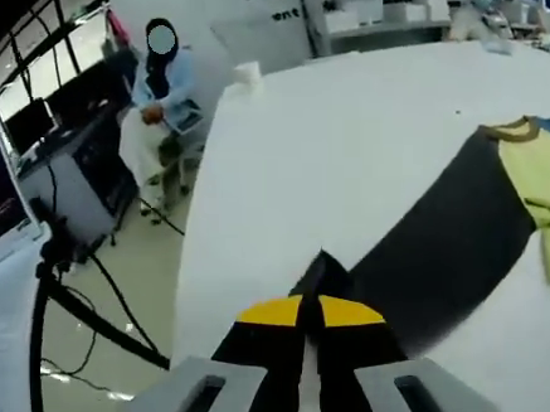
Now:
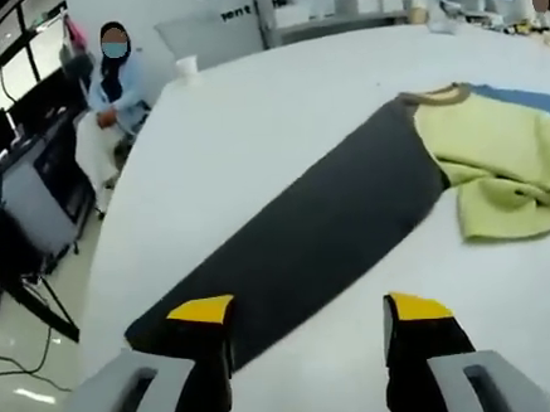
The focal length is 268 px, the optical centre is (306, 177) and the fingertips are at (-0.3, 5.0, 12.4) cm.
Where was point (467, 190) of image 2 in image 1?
out of view
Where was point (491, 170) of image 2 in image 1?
out of view
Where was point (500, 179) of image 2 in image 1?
out of view
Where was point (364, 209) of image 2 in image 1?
[470, 251]
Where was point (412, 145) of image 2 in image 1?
[502, 185]
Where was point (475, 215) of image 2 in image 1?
out of view
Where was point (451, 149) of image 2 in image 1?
[534, 191]
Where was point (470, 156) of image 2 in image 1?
out of view
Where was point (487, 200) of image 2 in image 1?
out of view
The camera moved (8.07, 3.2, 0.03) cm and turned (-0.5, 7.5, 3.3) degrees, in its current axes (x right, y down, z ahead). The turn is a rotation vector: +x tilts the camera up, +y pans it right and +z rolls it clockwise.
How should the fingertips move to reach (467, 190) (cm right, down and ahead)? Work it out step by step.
Match in image 1: out of view, so can't triangulate
Estimated depth ~ 21.5 cm
Right of the camera ~ 14.9 cm
Down from the camera ~ 1.3 cm
From the fingertips = (right, down, depth) - fingertips = (14.9, 1.3, 21.5) - (-0.3, 5.0, 12.4) = (15.2, -3.7, 9.1) cm
Is that point where the fingertips would close? no
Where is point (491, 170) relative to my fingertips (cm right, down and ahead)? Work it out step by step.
Match in image 1: out of view, so can't triangulate
Estimated depth ~ 22.1 cm
Right of the camera ~ 18.5 cm
Down from the camera ~ -0.6 cm
From the fingertips = (right, down, depth) - fingertips = (18.5, -0.6, 22.1) - (-0.3, 5.0, 12.4) = (18.8, -5.6, 9.7) cm
Is that point where the fingertips would close? no
